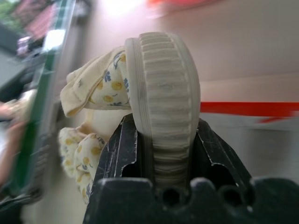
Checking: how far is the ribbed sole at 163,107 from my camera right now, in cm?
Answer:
6cm.
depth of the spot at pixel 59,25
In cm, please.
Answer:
41cm.
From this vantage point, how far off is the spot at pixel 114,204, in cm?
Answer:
5cm.
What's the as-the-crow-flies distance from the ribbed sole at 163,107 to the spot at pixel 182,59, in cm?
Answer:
2cm.
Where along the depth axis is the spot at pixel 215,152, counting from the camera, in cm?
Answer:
6cm.
